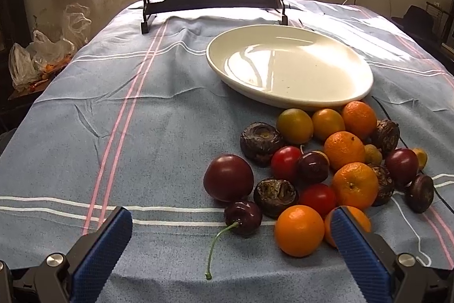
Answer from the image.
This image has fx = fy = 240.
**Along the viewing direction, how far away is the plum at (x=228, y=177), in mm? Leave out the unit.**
184

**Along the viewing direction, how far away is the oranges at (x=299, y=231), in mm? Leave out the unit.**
155

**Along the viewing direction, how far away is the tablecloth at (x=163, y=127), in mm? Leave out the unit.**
273

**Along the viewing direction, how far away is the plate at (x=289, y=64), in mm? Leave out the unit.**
374

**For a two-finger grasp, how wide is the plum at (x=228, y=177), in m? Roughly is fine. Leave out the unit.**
0.04

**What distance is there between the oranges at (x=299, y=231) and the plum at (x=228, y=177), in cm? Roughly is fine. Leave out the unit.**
7

